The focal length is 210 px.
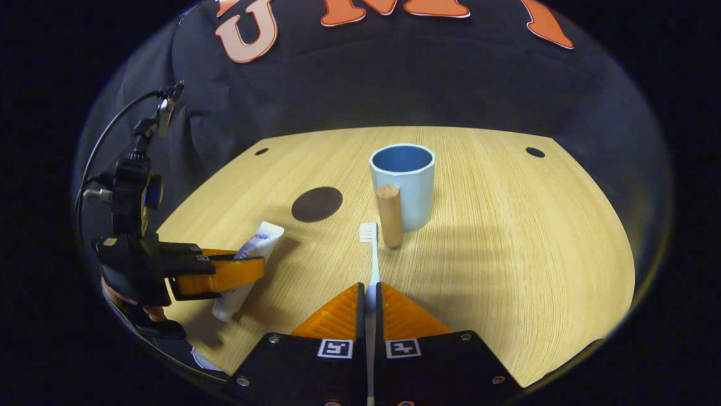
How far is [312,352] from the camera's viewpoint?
58 mm

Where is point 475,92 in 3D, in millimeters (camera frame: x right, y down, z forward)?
(297, -331, 408)

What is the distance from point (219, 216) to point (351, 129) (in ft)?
1.604

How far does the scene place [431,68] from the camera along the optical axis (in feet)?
1.302

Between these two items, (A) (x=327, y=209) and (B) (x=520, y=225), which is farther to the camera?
(A) (x=327, y=209)

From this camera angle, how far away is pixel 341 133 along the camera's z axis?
2.039ft

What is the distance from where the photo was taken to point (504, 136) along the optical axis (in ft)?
1.469

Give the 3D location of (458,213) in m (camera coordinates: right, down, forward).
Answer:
(0.138, 0.015, 0.269)

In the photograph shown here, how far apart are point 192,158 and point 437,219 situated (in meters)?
1.086

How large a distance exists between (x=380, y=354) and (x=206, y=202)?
1.974 ft

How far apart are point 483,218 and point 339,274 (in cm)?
20.8

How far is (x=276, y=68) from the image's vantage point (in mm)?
504

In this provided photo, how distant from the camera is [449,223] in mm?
259

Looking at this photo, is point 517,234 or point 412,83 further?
point 412,83

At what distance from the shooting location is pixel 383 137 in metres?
0.535

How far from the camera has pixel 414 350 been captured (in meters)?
0.059

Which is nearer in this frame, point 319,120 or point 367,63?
point 367,63

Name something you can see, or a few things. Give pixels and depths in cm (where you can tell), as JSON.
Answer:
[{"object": "toothbrush", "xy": [373, 254]}, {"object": "bench", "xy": [497, 270], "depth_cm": 18.6}]
